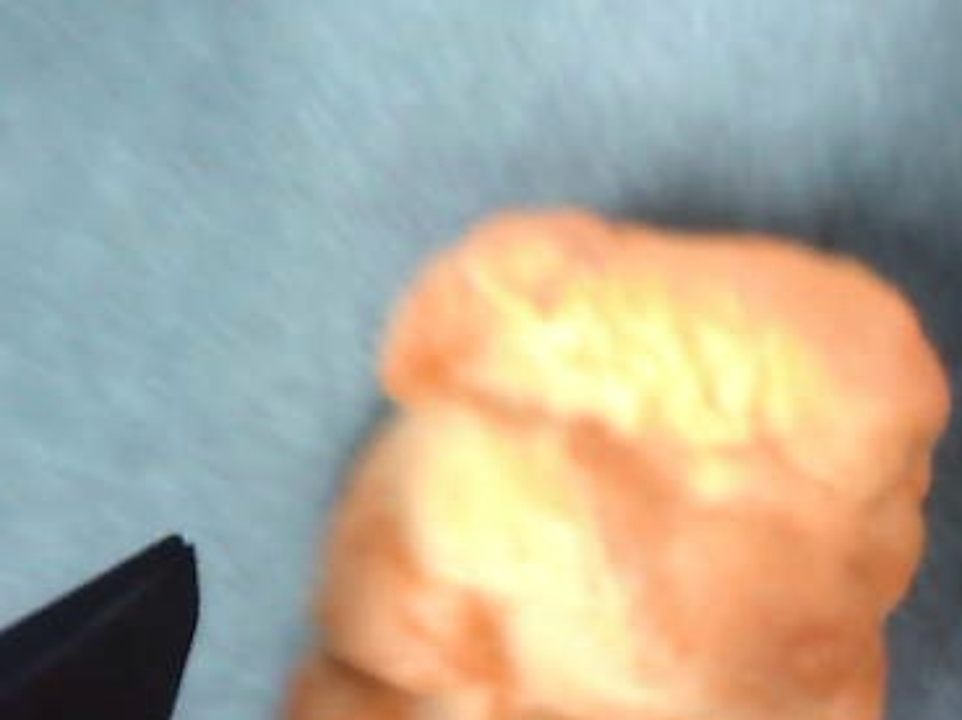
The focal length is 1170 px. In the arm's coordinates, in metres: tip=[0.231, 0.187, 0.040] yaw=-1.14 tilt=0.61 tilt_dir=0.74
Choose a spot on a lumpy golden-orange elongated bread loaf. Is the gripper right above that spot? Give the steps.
Lumpy golden-orange elongated bread loaf: at (629, 580)
Going straight down, the gripper lands at: (593, 571)
Offset right in the picture ~ 0.007 m
Offset up in the picture ~ -0.001 m
Picture right, in the arm's axes = (cos(yaw), sin(yaw)) = (cos(-1.14), sin(-1.14)) = (0.418, -0.909)
Picture up, in the arm's axes = (-sin(yaw), cos(yaw)) = (0.909, 0.418)
Move = offset right * picture right + offset up * picture up = 0.007 * (0.418, -0.909) + (-0.001) * (0.909, 0.418) = (0.002, -0.007) m
Goal = tip + move = (0.231, 0.187) + (0.002, -0.007) = (0.233, 0.180) m
Distance to move = sqrt(0.002**2 + (-0.007)**2) = 0.007 m
Lined up (within 0.02 m)? 0.007 < 0.02, so yes
